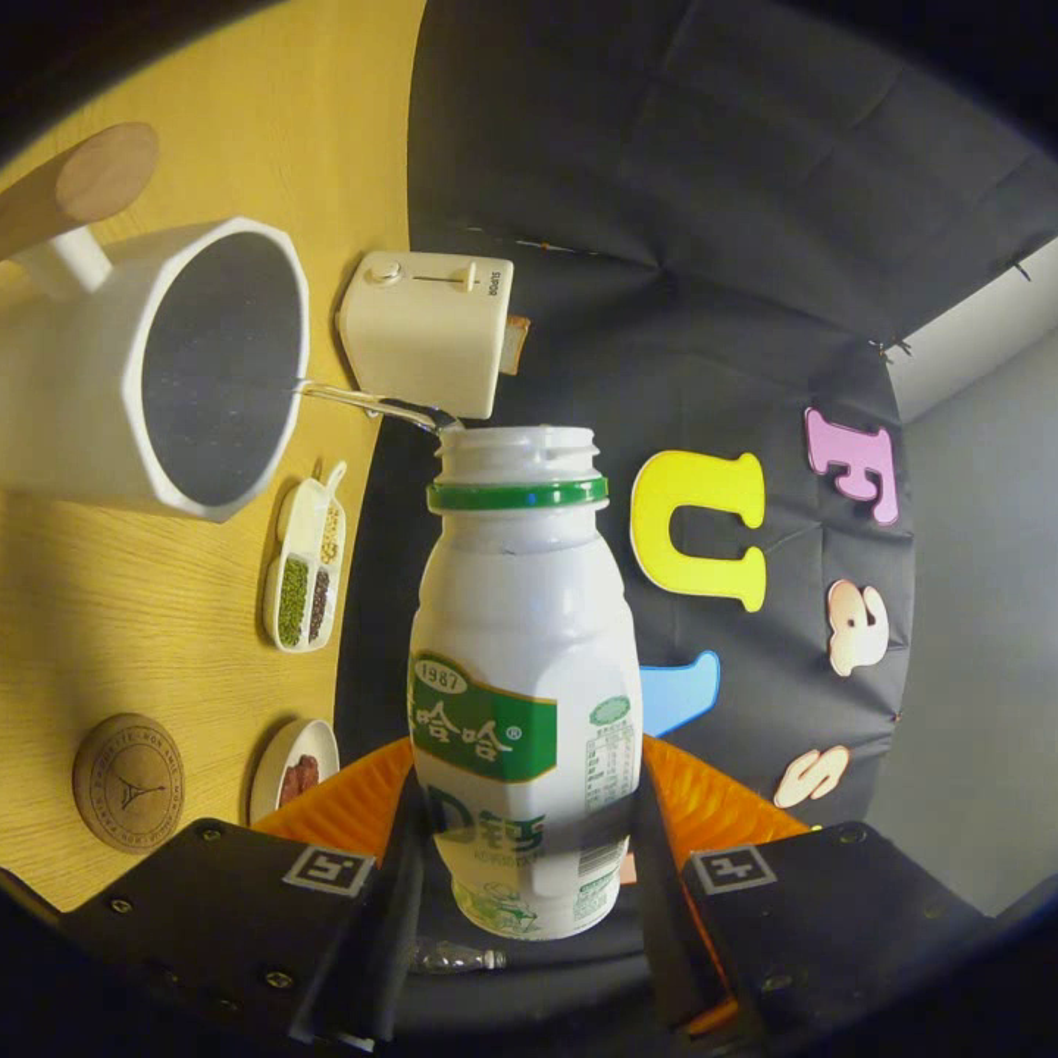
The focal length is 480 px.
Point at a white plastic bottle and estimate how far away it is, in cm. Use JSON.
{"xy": [522, 644], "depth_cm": 8.7}
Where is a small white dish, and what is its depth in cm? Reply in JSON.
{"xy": [307, 736], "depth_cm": 43.8}
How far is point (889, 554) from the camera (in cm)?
107.0
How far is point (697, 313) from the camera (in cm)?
106.7
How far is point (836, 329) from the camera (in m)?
1.125
